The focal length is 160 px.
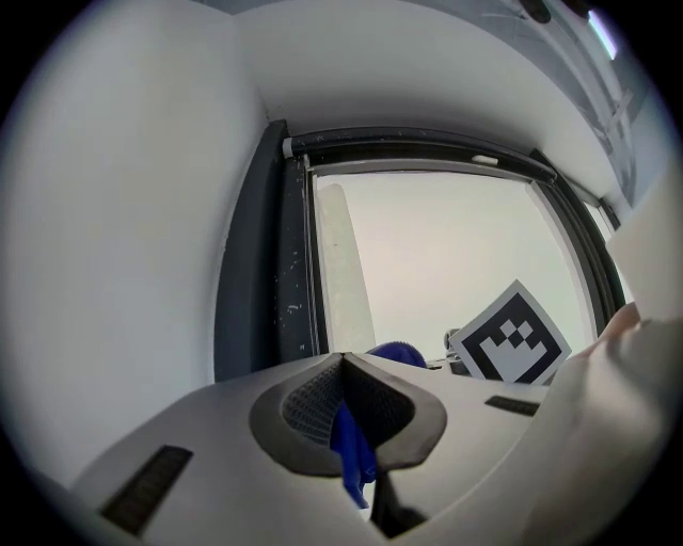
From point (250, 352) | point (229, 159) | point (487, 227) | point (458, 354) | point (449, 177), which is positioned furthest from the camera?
point (449, 177)

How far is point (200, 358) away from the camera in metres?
0.088

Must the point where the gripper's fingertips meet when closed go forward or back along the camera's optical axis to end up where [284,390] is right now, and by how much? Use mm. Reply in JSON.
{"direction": "back", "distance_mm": 50}

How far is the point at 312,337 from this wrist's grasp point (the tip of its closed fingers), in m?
0.047

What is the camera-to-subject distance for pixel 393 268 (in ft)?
0.833

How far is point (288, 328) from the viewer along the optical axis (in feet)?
0.466

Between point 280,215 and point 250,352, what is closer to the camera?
point 250,352

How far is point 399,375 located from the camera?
0.227ft

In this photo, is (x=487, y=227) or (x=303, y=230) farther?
(x=487, y=227)

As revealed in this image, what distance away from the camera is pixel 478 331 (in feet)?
0.261

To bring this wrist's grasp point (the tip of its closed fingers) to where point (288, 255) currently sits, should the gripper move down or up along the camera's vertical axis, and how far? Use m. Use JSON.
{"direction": "up", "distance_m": 0.075}

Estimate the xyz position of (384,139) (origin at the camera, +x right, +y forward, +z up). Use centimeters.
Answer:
(7.6, 22.8, 24.0)

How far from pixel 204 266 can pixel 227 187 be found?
10.0cm

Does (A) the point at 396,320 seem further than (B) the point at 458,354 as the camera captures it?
Yes

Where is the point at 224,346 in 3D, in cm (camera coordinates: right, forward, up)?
(-9.1, 10.3, -5.5)

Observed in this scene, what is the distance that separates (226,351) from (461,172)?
23.06 inches

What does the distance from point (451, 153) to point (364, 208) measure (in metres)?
0.221

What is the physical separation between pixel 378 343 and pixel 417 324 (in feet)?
0.218

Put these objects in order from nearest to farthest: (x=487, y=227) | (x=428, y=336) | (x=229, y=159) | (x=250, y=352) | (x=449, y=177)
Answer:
(x=250, y=352)
(x=229, y=159)
(x=428, y=336)
(x=487, y=227)
(x=449, y=177)

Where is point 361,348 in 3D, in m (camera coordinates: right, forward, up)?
(0.027, 0.212, -0.102)

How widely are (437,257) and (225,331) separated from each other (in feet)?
1.015

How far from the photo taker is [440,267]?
0.252 meters

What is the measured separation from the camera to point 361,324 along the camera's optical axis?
0.224 meters

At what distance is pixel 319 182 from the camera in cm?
32.6

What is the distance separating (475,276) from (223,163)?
1.350 feet

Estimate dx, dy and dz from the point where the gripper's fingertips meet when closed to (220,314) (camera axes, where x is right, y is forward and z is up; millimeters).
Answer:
(-107, 2, 21)

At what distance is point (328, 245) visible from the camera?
27.0cm
